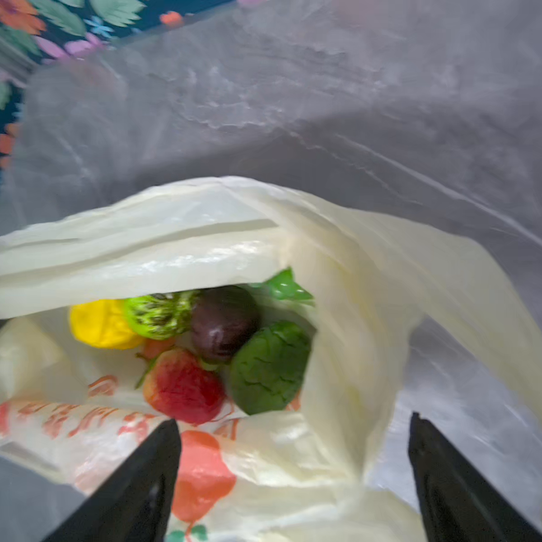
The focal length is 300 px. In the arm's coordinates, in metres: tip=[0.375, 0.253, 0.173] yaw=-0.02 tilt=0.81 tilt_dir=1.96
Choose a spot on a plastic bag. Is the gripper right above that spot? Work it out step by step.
Plastic bag: pixel (53, 407)
Where the gripper would land: (366, 384)
Offset right in the image ≈ -0.200 m
Offset up in the image ≈ -0.012 m
Image right, in the arm's axes = (cos(yaw), sin(yaw)) = (cos(-0.02), sin(-0.02)) = (1.000, -0.020)
Image up, in the arm's axes = (-sin(yaw), cos(yaw)) = (0.020, 1.000)
Move = offset right × image right + offset up × image up = -0.200 × (1.000, -0.020) + (-0.012) × (0.020, 1.000) = (-0.200, -0.008) m
Goal = tip + move = (0.375, 0.253) + (-0.200, -0.008) = (0.175, 0.245) m
Distance to move = √((-0.200)² + (-0.008)²) = 0.200 m
Lined up (within 0.02 m)? 0.200 ≥ 0.02, so no
